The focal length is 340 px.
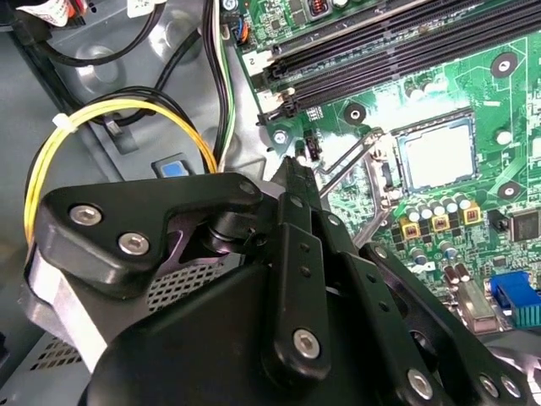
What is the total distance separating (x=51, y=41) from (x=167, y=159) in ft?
0.295

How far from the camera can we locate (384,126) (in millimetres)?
187

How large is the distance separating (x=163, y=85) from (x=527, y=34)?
0.615 ft

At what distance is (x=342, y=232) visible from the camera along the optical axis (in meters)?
0.126

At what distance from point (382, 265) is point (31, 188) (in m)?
0.140

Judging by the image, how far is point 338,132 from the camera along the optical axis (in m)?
0.191

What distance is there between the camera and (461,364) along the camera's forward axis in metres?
0.081

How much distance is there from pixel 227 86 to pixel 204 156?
40 mm

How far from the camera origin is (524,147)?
18.5 cm

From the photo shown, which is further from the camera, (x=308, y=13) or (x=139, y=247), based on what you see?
(x=308, y=13)

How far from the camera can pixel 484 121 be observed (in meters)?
0.180

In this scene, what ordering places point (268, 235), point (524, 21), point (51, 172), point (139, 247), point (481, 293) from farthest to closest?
1. point (481, 293)
2. point (51, 172)
3. point (524, 21)
4. point (268, 235)
5. point (139, 247)

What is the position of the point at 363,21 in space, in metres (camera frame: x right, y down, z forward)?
(0.039, -0.074, 0.137)

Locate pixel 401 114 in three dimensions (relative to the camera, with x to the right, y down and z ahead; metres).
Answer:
(0.072, -0.047, 0.182)

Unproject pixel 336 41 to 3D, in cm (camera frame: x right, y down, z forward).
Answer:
(3.3, -7.8, 16.4)

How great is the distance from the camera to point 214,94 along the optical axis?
197 millimetres

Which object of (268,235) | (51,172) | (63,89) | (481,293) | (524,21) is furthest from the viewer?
(481,293)

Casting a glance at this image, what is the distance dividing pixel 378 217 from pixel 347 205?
22 millimetres

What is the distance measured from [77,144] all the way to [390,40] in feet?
0.608

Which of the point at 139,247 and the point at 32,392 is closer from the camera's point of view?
the point at 139,247

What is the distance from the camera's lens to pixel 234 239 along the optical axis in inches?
4.49

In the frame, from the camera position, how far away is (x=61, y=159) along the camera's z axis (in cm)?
18.4

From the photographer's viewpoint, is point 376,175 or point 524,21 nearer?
point 524,21
